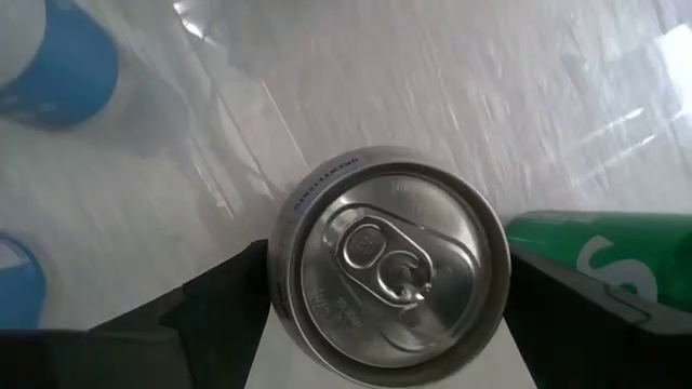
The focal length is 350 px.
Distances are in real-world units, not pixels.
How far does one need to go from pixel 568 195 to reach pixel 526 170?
3.3 cm

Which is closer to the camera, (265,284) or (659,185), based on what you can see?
(265,284)

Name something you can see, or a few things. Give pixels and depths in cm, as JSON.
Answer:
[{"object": "silver-topped can", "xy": [396, 265], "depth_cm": 8.7}, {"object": "green can", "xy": [606, 259], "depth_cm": 13.4}]

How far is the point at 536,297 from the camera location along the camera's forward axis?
0.082 meters

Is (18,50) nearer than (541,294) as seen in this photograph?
No

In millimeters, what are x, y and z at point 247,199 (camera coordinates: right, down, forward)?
(-58, 2, 191)

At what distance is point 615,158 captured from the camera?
8.77 inches

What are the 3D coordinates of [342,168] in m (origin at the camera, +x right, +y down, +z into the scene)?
(-0.003, -0.007, 0.088)

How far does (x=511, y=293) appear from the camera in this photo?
92mm

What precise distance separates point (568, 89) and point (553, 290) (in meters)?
0.190

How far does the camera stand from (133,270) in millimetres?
183

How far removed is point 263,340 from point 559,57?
0.244 meters

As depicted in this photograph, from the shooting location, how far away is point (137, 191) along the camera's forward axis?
18.4 centimetres

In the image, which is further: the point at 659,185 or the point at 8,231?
the point at 659,185

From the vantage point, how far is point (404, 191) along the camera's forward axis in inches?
3.46

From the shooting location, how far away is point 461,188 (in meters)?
0.087

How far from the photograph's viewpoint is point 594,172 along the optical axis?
221 millimetres

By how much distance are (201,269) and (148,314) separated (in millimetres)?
135
